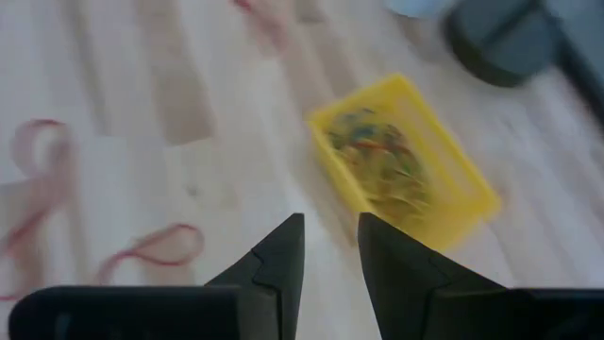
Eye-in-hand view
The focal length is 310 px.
Q: Depth to pixel (104, 109), please. (in inches) Tell me briefly.
A: 11.2 inches or so.
Q: How far away does pixel (397, 110) sit from the point where this was shot (inches)? Tell me briefly.
A: The camera is 12.4 inches from pixel (397, 110).
Q: Distance from pixel (341, 157) to pixel (265, 42) (inches)? Tell me briefly.
A: Looks like 6.5 inches.
Q: For the log: distance between pixel (349, 106) and pixel (22, 177) (inches)? Tell me briefly.
A: I'd say 11.2 inches.
Q: Looking at this photo, what's the depth of pixel (349, 106) (inches)? Tell me briefly.
A: It's about 11.1 inches away.
Q: Find the distance between pixel (341, 157) and the camera. (in inches) Tell me briefly.
A: I'd say 11.6 inches.
Q: Are the camera and pixel (22, 177) separated by more than 5 inches? Write 1 for yes and 0 for no.
A: 1
